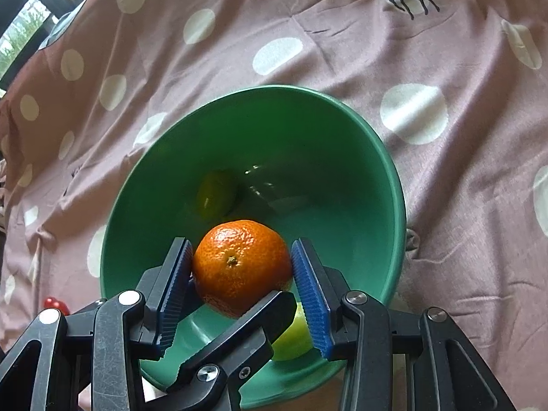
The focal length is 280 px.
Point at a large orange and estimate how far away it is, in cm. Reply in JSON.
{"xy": [241, 259], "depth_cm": 10.8}
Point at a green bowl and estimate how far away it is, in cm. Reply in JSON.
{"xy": [315, 173], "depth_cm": 20.9}
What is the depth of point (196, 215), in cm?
25.0
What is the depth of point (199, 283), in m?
0.11
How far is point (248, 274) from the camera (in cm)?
10.6
